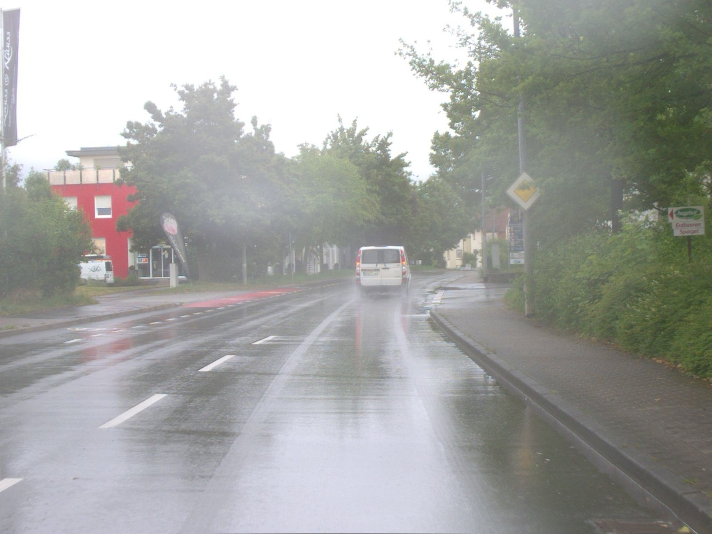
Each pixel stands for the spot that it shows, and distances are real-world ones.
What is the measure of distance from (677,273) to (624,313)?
103 centimetres

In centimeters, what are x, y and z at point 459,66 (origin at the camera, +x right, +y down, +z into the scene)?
(224, -433, 3320)

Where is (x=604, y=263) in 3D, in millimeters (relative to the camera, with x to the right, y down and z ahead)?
(4119, -58, 25340)

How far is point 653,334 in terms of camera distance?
19789 mm

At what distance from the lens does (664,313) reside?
1960 centimetres

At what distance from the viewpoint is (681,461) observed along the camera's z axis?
10.0 metres

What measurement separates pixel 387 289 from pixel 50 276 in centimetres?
1610

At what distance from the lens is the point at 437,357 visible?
102ft

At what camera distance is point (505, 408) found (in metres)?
31.0

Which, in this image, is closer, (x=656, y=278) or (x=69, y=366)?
(x=656, y=278)

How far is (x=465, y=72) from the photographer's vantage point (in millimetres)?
33944

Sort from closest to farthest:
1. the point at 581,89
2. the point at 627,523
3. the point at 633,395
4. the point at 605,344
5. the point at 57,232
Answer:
the point at 627,523
the point at 633,395
the point at 581,89
the point at 605,344
the point at 57,232

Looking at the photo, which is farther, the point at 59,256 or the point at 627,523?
the point at 59,256

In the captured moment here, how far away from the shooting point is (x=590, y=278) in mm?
25610

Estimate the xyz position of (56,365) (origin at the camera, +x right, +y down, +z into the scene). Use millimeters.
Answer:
(-7529, 2460, 38188)

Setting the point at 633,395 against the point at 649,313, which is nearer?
the point at 633,395

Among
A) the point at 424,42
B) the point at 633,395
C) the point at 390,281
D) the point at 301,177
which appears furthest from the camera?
the point at 301,177

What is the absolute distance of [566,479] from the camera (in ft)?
101

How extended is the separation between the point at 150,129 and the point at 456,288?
41.3m

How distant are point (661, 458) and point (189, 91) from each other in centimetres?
6023

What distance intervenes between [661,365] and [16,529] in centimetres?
1158

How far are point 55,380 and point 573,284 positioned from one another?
16.3m

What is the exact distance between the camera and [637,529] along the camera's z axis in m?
8.54
